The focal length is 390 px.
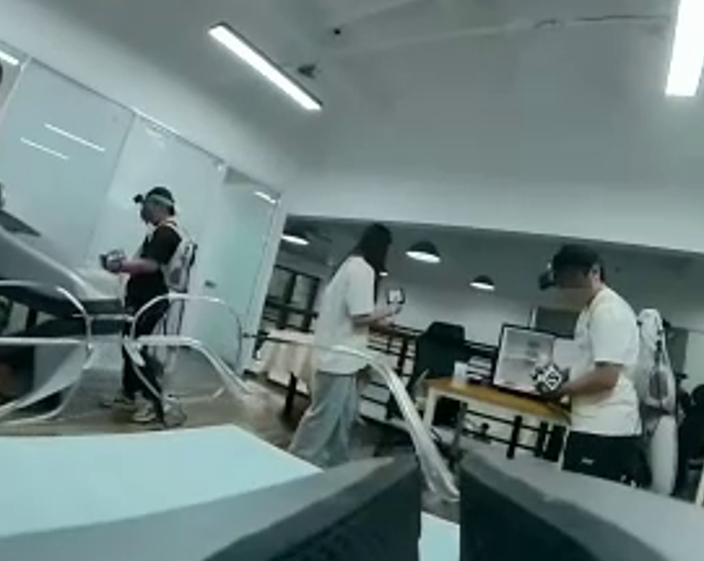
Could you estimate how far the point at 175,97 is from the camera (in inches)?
170.40

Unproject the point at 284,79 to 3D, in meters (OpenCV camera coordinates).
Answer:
(-0.686, -1.880, 3.501)

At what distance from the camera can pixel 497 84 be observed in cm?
368.1

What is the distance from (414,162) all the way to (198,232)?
111.61 inches

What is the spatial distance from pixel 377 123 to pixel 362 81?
63.4cm

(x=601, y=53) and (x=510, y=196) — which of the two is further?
(x=510, y=196)

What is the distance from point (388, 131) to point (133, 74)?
3065 millimetres

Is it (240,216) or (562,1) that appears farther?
(240,216)

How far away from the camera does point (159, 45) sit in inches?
156.93

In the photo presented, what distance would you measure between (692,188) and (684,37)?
1.833 meters

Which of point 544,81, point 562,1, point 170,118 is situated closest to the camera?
point 562,1

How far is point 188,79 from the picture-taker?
4.361m

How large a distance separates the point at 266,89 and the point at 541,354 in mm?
4598

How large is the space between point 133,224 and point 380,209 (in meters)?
2.861

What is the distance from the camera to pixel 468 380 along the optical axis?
9.425 ft

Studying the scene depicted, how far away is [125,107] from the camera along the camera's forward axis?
393.8 cm

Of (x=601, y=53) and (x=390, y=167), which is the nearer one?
(x=601, y=53)

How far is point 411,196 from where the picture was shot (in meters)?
4.429

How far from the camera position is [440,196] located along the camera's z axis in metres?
4.188

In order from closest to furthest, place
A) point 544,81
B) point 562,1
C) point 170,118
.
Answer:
point 562,1
point 544,81
point 170,118

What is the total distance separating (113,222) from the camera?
13.619ft

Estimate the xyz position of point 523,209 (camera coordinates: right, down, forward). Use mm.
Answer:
(1671, -712, 3565)

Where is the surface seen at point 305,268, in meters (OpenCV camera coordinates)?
(-0.731, -0.179, 6.161)
